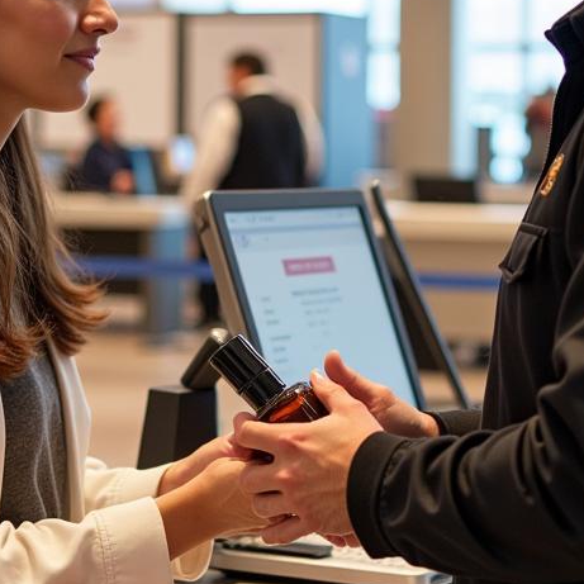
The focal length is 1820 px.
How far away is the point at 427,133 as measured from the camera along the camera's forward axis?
40.3 ft

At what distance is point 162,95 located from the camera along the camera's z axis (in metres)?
14.7

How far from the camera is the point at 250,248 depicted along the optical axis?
234cm

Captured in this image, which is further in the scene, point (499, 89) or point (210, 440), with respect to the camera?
point (499, 89)

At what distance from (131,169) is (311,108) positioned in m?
1.48

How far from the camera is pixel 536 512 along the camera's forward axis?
1307 mm

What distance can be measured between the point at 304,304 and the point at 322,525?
3.05 ft

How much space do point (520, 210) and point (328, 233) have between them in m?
7.93

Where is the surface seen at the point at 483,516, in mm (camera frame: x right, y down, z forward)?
(141, 165, 1341)

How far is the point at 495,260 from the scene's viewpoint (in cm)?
886

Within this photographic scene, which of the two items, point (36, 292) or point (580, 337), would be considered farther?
point (36, 292)

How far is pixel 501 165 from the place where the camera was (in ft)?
73.6

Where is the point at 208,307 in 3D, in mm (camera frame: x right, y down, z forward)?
(-542, 98, 11780)

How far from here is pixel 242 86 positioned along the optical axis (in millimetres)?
11149

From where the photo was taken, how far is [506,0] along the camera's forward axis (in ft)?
70.3

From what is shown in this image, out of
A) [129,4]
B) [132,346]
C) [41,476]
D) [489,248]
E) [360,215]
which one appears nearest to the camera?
[41,476]

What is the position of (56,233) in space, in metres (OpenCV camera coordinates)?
(-0.29, -0.07, 2.25)

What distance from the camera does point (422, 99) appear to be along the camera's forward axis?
12152 millimetres

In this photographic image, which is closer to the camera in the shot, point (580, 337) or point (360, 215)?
point (580, 337)

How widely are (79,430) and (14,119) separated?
37 cm

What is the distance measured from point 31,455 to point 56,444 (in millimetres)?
98

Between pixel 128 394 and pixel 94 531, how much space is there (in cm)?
758

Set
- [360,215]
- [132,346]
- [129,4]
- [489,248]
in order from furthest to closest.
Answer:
[129,4]
[132,346]
[489,248]
[360,215]
